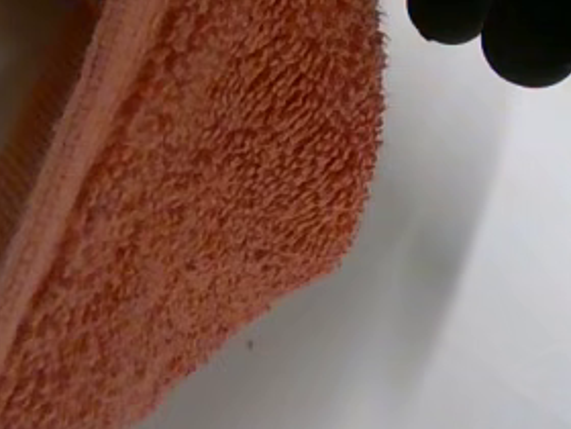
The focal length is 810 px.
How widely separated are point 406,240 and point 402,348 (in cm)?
3.0

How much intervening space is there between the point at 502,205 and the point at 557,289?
0.028 m

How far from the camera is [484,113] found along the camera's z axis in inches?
9.83

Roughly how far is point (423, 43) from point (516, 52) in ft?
0.443

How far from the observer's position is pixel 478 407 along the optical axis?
0.188 m

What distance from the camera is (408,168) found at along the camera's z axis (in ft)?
0.719

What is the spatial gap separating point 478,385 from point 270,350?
0.053 m

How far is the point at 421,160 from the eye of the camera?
22.4 centimetres

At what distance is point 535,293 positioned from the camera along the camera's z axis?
21.7 cm

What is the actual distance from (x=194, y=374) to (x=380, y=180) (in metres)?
0.075

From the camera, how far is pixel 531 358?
0.203m

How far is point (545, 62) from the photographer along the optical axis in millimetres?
122

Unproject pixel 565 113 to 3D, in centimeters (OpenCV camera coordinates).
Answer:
(9.9, -3.5, 27.2)

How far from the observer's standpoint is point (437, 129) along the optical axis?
0.769 feet

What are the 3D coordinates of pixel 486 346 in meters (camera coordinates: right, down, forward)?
(0.050, 0.032, 0.199)

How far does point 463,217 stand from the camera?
0.219 m

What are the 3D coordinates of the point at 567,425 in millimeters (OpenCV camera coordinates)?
(69, 52, 197)
